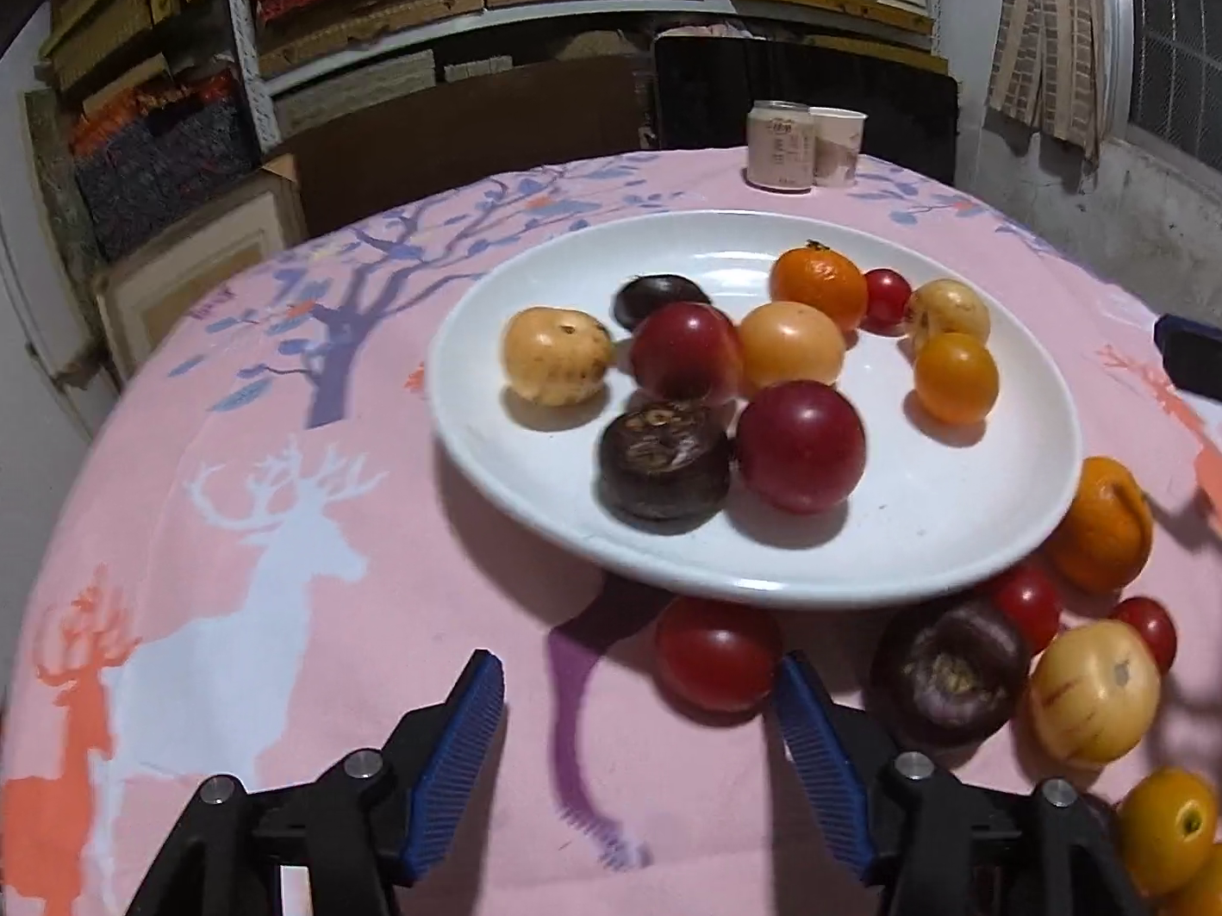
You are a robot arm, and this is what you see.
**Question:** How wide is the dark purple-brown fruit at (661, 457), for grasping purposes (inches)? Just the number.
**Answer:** 1.5

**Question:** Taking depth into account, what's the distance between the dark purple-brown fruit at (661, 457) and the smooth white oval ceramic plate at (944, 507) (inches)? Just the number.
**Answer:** 3.8

